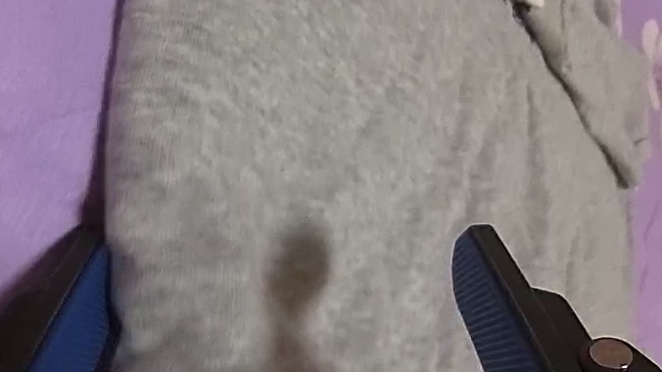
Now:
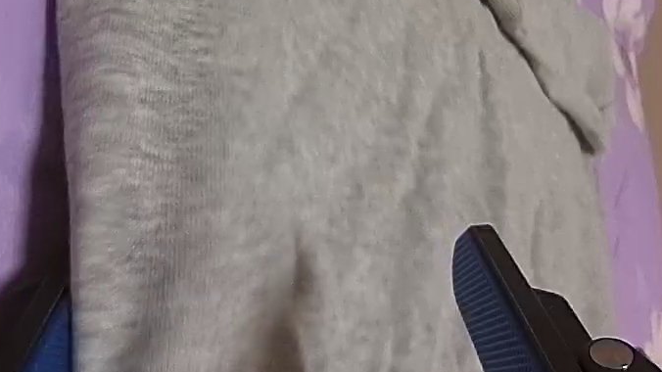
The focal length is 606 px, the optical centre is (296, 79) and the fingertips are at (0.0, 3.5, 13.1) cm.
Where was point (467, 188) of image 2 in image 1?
[512, 217]
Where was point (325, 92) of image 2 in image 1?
[390, 125]
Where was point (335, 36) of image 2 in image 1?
[401, 73]
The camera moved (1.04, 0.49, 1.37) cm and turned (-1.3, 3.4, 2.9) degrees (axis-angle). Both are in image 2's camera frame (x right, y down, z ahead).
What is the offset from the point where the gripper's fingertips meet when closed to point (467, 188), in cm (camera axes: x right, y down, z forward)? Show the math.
Same point in image 1: (512, 217)
Lens distortion: too large to triangulate
Depth ~ 22.1 cm
Right of the camera ~ 6.5 cm
Down from the camera ~ 4.1 cm
From the fingertips = (right, down, depth) - fingertips = (6.5, 4.1, 22.1) - (0.0, 3.5, 13.1) = (6.5, 0.6, 9.0) cm
Between the fingers? no
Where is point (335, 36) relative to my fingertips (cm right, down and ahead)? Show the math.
Same point in image 1: (401, 73)
Lens distortion: small
Without the rotation = (401, 73) rotated by (1.3, -3.4, -2.9) degrees = (364, 55)
Parallax in x = 364 - 335 = 29 px
Pixels from centre = 364 - 296 = 68 px
Depth = (focal length * move right - pixels from centre * move ahead) / parallax = (606 * 1.04 - 68 * 1.37) / 29 = (630.24 - 93.16) / 29 = 537.08 / 29 = 18.5 cm
Right of the camera = (x - centre x) * depth / focal length = (335 - 296) * 18.5 / 606 = 1.2 cm
Down from the camera = (y - centre y) * depth / focal length = (36 - 79) * 18.5 / 606 = -1.3 cm
From the fingertips = (right, down, depth) - fingertips = (1.2, -1.3, 18.5) - (0.0, 3.5, 13.1) = (1.2, -4.8, 5.4) cm
Between the fingers? no
